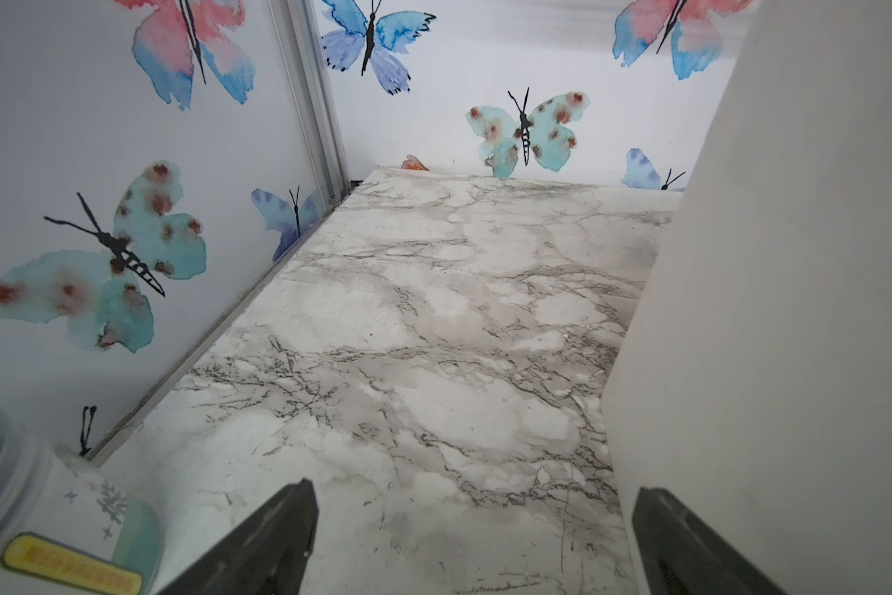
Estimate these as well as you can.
(1) Would you say the jar at (68, 543) is less than 20 cm from the gripper's fingertips?
Options: No | Yes
Solution: Yes
